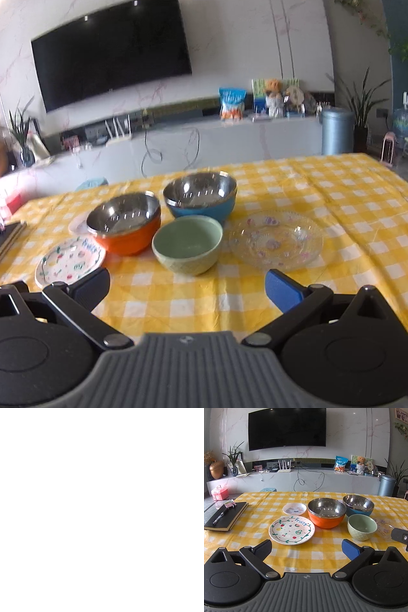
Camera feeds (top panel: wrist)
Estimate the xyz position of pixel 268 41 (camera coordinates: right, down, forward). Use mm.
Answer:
(501, -1218, 1469)

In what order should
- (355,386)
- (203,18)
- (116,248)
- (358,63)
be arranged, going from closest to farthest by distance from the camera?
(355,386)
(116,248)
(203,18)
(358,63)

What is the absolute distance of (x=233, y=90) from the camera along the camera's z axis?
164.0 centimetres

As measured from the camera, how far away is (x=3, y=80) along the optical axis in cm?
138.0

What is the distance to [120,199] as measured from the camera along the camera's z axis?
0.415 meters

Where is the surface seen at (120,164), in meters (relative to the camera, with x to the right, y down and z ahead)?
(-0.590, -0.285, 1.634)

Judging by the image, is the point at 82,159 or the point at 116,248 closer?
the point at 116,248

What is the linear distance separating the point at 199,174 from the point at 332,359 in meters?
0.421

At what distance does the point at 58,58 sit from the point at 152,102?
84.4 centimetres

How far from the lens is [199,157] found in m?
1.641

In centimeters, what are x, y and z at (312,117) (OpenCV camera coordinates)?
(79.6, -62.8, 155.0)

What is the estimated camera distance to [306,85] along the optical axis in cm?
163.6

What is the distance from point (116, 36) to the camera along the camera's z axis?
1.316 metres

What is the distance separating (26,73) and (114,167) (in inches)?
48.04

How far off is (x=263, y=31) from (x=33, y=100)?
1.919 metres

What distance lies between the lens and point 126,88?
1.609 meters

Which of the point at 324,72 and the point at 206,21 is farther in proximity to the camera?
the point at 324,72

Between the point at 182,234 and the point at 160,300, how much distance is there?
106 mm

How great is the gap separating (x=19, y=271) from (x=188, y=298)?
0.352 m

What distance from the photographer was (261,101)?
167.8 centimetres

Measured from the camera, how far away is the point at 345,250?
0.318 meters

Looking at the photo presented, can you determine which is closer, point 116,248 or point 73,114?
point 116,248

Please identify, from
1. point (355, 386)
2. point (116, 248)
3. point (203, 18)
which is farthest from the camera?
point (203, 18)
